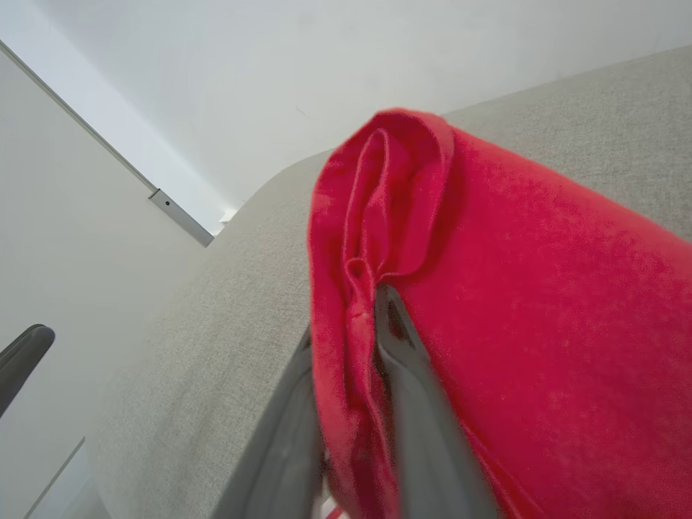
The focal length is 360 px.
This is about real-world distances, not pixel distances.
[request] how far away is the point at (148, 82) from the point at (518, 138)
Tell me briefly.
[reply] Roughly 36.1 inches in a straight line.
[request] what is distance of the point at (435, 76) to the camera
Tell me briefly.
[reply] Close to 21.5 inches.
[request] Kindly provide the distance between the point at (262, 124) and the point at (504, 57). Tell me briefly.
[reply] They're about 20.0 inches apart.
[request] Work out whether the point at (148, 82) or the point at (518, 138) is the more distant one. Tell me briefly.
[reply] The point at (148, 82) is deeper.
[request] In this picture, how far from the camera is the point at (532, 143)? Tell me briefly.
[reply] That's 9.5 inches.
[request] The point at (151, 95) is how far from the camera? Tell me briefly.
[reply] Roughly 36.0 inches.
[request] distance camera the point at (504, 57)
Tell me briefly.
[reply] Maybe 18.9 inches.
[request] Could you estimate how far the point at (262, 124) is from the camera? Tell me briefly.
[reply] The camera is 31.6 inches from the point at (262, 124).
